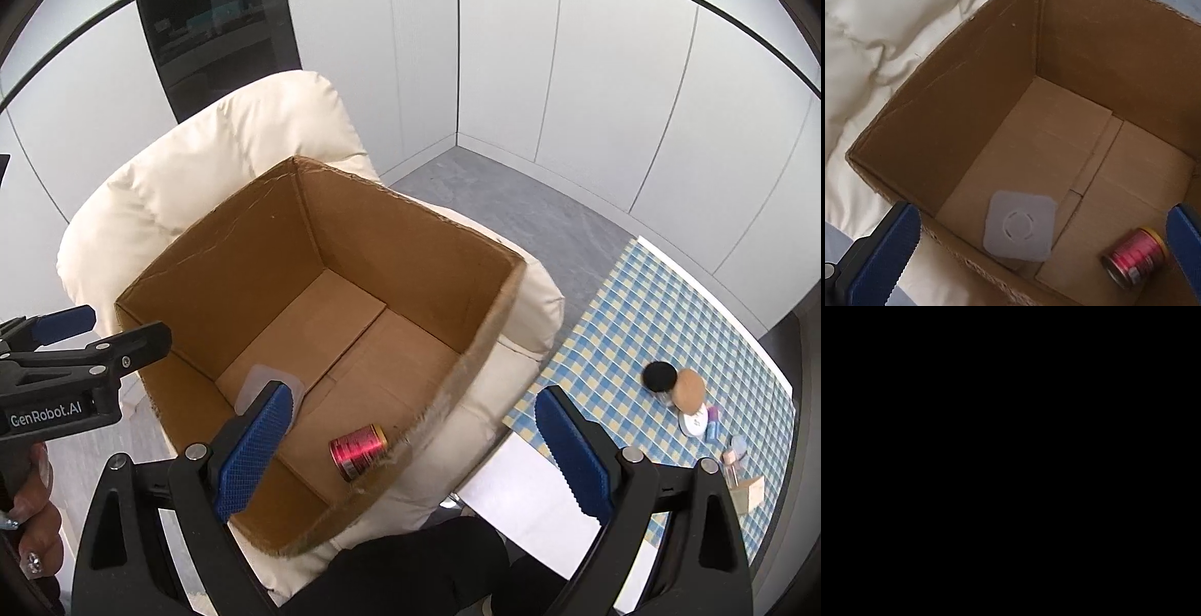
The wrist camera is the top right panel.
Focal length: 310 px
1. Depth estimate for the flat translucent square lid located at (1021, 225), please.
35.8 cm
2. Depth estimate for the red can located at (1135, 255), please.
31.7 cm
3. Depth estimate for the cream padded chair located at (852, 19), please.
27.6 cm
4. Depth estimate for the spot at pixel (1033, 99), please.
45.8 cm
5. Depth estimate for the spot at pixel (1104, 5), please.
29.0 cm
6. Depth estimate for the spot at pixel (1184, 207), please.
9.8 cm
